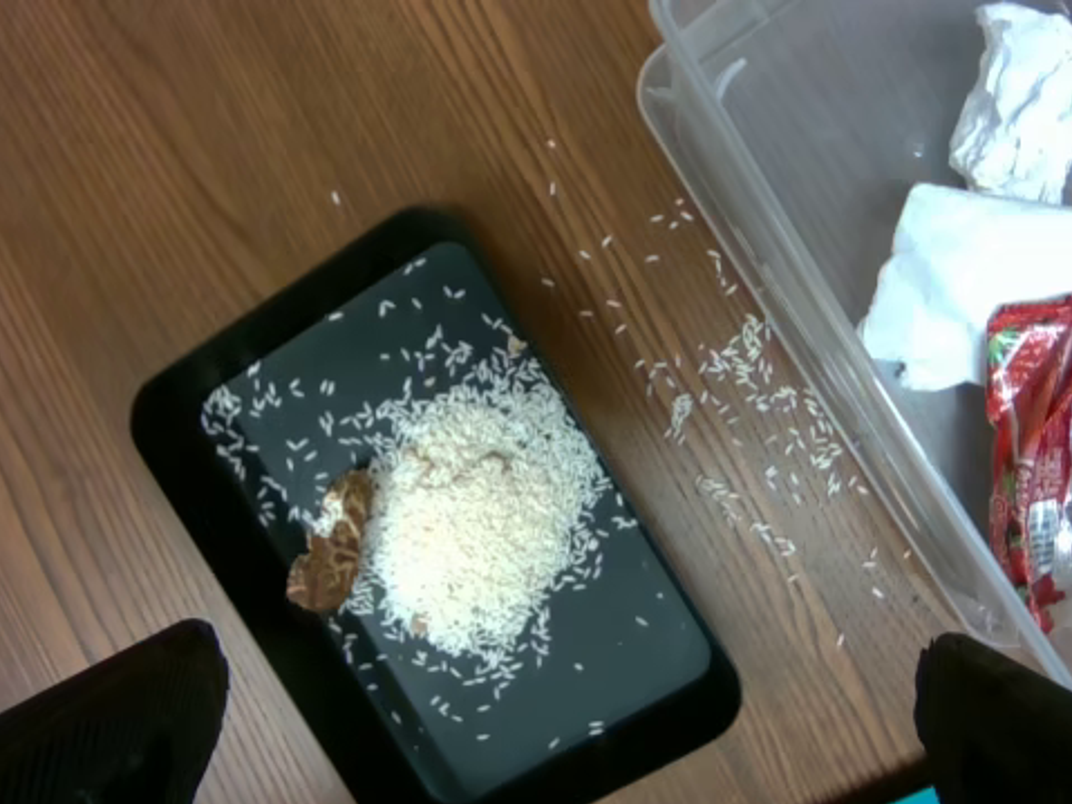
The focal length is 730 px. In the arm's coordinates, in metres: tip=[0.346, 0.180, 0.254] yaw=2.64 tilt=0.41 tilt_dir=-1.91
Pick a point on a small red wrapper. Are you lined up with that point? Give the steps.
Small red wrapper: at (1052, 339)
Going straight down, the gripper lands at: (611, 446)
Gap right in the image ≈ 0.182 m
Gap up in the image ≈ 0.052 m
Image right, in the arm's axes = (cos(yaw), sin(yaw)) = (cos(2.64), sin(2.64)) = (-0.877, 0.481)
Image up, in the arm's axes = (-sin(yaw), cos(yaw)) = (-0.481, -0.877)
Move = gap right × image right + gap up × image up = 0.182 × (-0.877, 0.481) + 0.052 × (-0.481, -0.877) = (-0.185, 0.042) m
New position = tip + move = (0.346, 0.180) + (-0.185, 0.042) = (0.161, 0.222) m
Distance to move = √((-0.185)² + 0.042²) = 0.190 m
Lined up (within 0.02 m)? 0.190 ≥ 0.02, so no
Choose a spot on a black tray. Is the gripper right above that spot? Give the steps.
Black tray: at (634, 672)
Going straight down, the gripper lands at: (611, 446)
Gap right in the image ≈ 0.013 m
Gap up in the image ≈ -0.113 m
Image right, in the arm's axes = (cos(yaw), sin(yaw)) = (cos(2.64), sin(2.64)) = (-0.877, 0.481)
Image up, in the arm's axes = (-sin(yaw), cos(yaw)) = (-0.481, -0.877)
Move = gap right × image right + gap up × image up = 0.013 × (-0.877, 0.481) + (-0.113) × (-0.481, -0.877) = (0.043, 0.105) m
New position = tip + move = (0.346, 0.180) + (0.043, 0.105) = (0.389, 0.285) m
Distance to move = √(0.043² + 0.105²) = 0.113 m
Lined up (within 0.02 m)? 0.113 ≥ 0.02, so no
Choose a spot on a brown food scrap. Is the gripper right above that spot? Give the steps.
Brown food scrap: at (327, 569)
Going straight down, the gripper lands at: (611, 446)
Gap right in the image ≈ -0.135 m
Gap up in the image ≈ -0.060 m
Image right, in the arm's axes = (cos(yaw), sin(yaw)) = (cos(2.64), sin(2.64)) = (-0.877, 0.481)
Image up, in the arm's axes = (-sin(yaw), cos(yaw)) = (-0.481, -0.877)
Move = gap right × image right + gap up × image up = -0.135 × (-0.877, 0.481) + (-0.060) × (-0.481, -0.877) = (0.147, -0.012) m
New position = tip + move = (0.346, 0.180) + (0.147, -0.012) = (0.493, 0.168) m
Distance to move = √(0.147² + (-0.012)²) = 0.147 m
Lined up (within 0.02 m)? 0.147 ≥ 0.02, so no
